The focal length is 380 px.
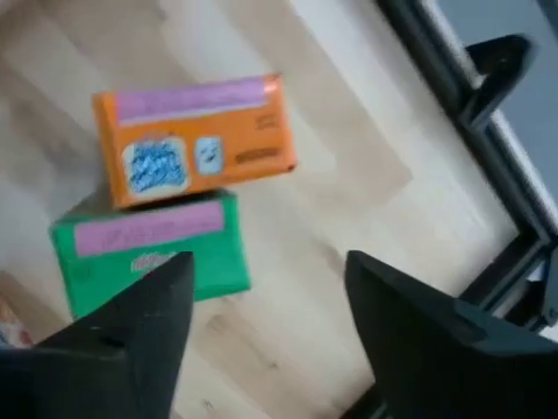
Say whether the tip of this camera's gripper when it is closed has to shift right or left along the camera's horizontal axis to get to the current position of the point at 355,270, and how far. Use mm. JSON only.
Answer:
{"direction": "right", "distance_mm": 20}

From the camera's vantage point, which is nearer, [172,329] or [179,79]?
[172,329]

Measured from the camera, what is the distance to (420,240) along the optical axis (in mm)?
330

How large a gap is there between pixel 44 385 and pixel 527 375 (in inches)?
2.25

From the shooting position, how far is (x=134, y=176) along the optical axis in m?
0.14

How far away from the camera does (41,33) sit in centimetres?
22.2

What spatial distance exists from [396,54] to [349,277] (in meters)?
0.24

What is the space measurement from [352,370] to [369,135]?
19.4 cm

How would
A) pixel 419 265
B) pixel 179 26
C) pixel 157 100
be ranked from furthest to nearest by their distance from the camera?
1. pixel 419 265
2. pixel 179 26
3. pixel 157 100

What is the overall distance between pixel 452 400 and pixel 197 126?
0.375ft

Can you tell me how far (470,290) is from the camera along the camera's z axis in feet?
1.15

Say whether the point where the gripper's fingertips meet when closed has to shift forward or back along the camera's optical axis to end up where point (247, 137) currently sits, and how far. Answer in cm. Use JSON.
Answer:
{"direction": "forward", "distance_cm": 3.7}

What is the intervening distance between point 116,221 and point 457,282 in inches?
11.99

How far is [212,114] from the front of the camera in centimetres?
14.2

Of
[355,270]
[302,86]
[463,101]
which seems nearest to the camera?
[355,270]

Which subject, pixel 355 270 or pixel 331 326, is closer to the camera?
pixel 355 270

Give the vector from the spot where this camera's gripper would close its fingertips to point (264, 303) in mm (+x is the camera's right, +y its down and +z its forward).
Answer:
(-12, 53, 185)

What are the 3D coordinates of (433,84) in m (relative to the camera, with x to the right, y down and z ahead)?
(0.118, -0.096, 0.306)

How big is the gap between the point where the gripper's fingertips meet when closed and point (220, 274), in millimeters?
51

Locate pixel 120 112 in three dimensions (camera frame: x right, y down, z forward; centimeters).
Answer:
(-5.8, -3.5, 13.4)

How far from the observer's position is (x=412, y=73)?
0.31 metres

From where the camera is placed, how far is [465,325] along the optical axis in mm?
70

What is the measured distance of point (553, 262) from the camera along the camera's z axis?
1.149 feet

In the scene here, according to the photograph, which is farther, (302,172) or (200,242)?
(302,172)

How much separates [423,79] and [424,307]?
0.902 ft

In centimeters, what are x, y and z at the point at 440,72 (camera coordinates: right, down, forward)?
(12.0, -10.2, 29.8)

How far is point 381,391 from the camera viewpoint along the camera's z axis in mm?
91
